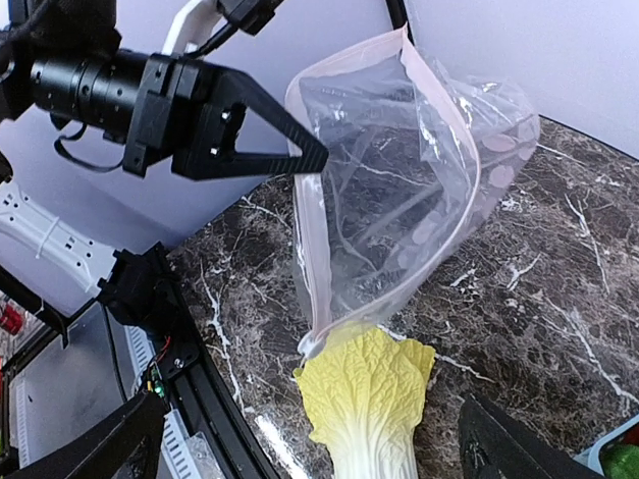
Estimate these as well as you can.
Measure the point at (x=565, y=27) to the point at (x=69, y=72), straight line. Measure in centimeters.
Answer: about 66.4 cm
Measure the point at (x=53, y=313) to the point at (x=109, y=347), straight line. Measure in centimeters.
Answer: about 18.9 cm
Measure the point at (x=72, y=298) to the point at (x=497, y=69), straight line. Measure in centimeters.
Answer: about 99.6 cm
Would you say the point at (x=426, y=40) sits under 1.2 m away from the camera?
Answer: yes
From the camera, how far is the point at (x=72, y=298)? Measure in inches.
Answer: about 23.5 in
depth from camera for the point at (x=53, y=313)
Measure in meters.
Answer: about 0.567 m
